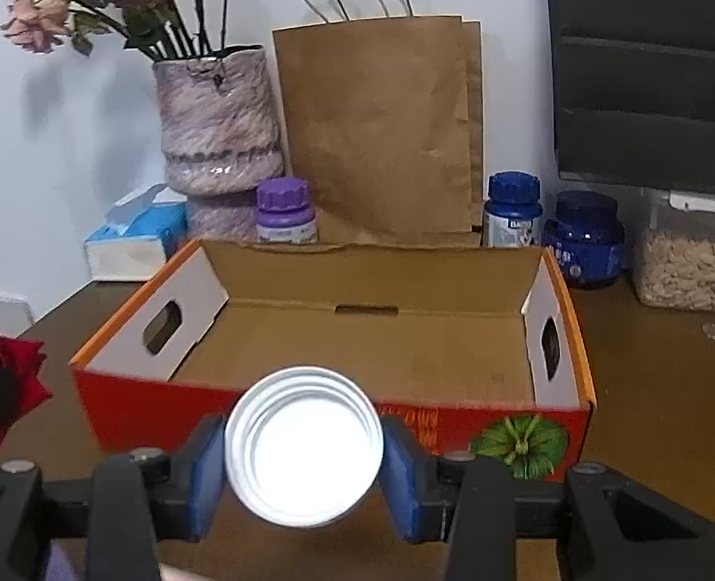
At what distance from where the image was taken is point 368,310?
554 mm

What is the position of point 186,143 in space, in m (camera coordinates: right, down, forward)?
(-0.173, -0.150, 0.578)

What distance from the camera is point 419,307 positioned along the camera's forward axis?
544mm

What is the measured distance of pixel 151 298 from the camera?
45.8cm

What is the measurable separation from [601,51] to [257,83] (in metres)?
0.34

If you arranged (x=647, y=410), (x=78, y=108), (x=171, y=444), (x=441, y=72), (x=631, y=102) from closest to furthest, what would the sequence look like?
(x=171, y=444), (x=647, y=410), (x=631, y=102), (x=441, y=72), (x=78, y=108)

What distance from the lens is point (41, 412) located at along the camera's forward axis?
42.4cm

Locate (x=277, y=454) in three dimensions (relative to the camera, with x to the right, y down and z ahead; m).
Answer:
(-0.018, 0.037, 0.129)

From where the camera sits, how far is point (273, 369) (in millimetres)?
479

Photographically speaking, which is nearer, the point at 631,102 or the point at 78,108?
the point at 631,102

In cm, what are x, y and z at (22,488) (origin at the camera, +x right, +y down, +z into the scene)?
(-4.9, 3.0, 7.5)

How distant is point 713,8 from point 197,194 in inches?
21.01

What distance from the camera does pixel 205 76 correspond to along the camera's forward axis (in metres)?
0.55

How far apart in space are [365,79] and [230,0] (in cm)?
21.1

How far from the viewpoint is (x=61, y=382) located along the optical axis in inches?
18.25

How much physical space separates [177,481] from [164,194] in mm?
668

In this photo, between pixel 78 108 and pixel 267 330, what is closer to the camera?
pixel 267 330

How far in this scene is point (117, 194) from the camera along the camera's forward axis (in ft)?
2.60

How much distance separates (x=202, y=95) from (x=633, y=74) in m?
0.41

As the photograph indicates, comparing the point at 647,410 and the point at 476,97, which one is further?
the point at 476,97

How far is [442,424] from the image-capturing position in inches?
12.68

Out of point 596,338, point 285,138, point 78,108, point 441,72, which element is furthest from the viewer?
point 78,108

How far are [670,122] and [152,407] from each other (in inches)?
18.43
